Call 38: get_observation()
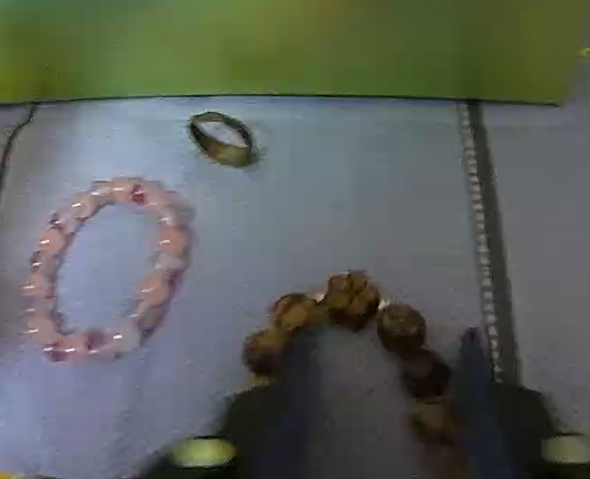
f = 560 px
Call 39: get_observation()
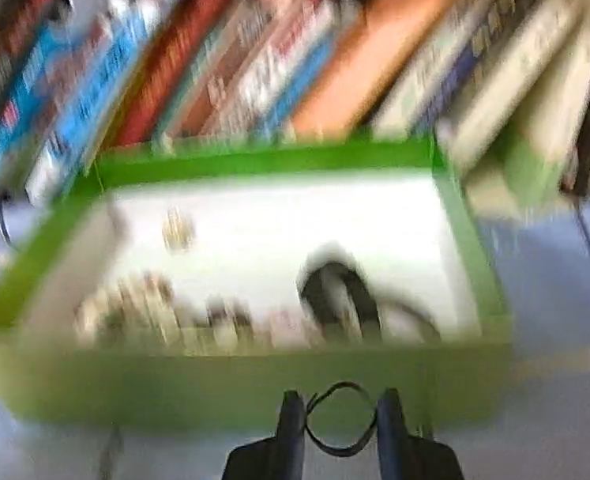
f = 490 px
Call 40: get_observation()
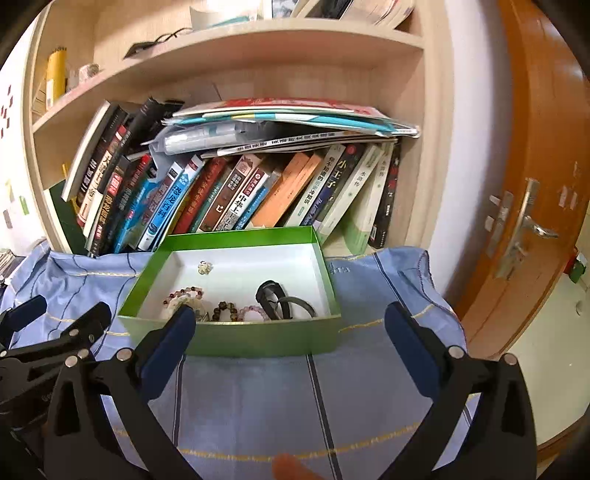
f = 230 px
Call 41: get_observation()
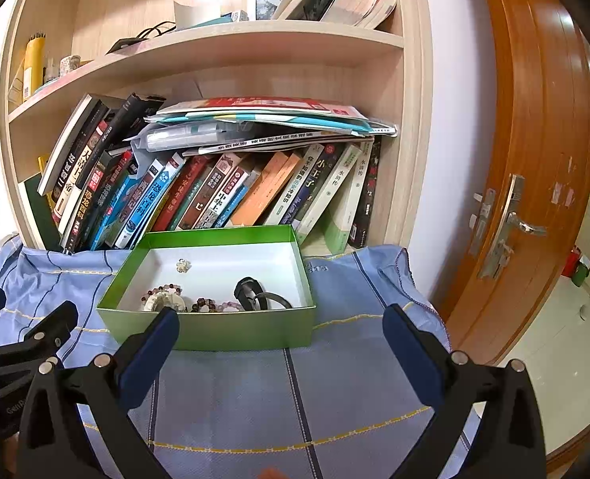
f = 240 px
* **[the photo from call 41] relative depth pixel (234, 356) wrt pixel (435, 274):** -26.0 cm
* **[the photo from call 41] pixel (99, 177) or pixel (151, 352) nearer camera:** pixel (151, 352)
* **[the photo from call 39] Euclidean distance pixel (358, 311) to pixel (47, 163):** 31.9 cm
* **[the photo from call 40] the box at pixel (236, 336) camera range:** 22.8 cm
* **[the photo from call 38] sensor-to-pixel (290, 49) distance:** 16.1 cm
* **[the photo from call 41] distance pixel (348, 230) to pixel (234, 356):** 30.2 cm
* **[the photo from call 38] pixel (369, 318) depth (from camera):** 13.6 cm
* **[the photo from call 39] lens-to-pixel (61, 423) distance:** 24.2 cm
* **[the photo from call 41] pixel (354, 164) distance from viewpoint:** 38.8 cm
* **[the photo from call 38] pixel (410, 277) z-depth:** 14.1 cm
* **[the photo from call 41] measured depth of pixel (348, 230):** 45.6 cm
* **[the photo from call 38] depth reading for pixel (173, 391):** 13.4 cm
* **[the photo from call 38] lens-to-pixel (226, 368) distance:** 13.5 cm
